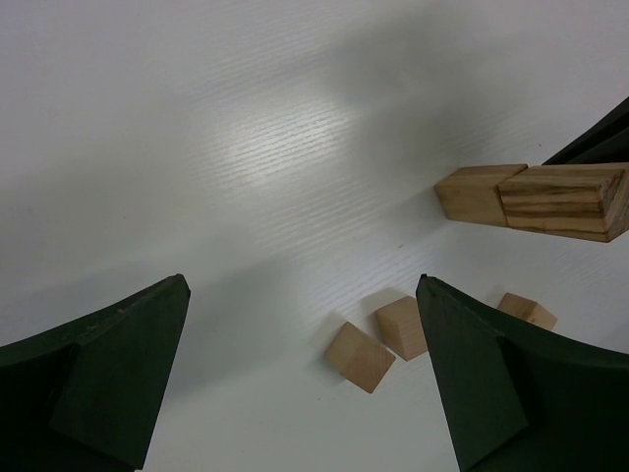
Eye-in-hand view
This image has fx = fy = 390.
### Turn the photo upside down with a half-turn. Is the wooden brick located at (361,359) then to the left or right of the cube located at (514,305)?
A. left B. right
B.

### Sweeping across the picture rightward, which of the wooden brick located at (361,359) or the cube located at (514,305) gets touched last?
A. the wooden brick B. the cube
B.

